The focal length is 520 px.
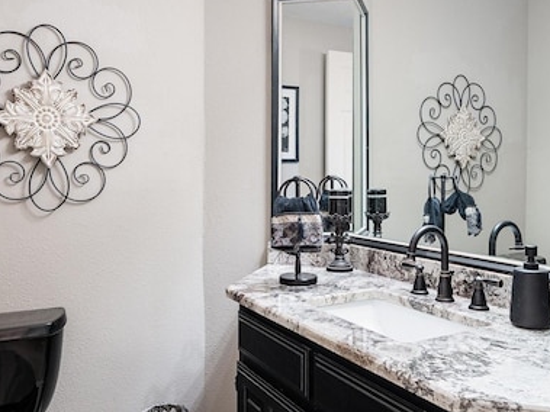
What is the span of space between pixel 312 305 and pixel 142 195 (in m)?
1.05

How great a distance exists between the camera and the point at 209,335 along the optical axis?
2536 mm

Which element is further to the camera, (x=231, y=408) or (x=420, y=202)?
(x=231, y=408)

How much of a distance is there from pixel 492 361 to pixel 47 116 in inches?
73.7

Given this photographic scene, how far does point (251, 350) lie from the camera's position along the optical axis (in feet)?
5.90

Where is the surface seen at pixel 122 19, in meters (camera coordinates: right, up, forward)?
(-0.68, 0.83, 2.31)

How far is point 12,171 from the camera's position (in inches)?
83.2

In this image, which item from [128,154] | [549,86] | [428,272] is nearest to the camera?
[549,86]

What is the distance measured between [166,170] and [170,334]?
78 centimetres

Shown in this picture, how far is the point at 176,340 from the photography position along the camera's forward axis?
2.48 meters

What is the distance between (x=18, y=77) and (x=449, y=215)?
5.83 ft

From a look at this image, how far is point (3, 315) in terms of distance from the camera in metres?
1.95

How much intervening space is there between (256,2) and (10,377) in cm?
187

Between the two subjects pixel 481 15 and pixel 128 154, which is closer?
pixel 481 15

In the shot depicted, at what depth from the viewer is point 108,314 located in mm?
2326

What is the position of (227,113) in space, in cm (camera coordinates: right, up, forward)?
(-23, 44, 246)

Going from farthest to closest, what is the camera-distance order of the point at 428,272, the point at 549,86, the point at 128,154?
1. the point at 128,154
2. the point at 428,272
3. the point at 549,86

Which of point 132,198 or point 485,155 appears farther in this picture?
point 132,198

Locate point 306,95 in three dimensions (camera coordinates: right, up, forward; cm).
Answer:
(15, 52, 239)

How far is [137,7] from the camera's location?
2.33 m

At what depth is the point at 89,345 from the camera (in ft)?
7.50

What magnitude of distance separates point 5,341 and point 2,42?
1164mm

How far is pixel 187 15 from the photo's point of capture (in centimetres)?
244
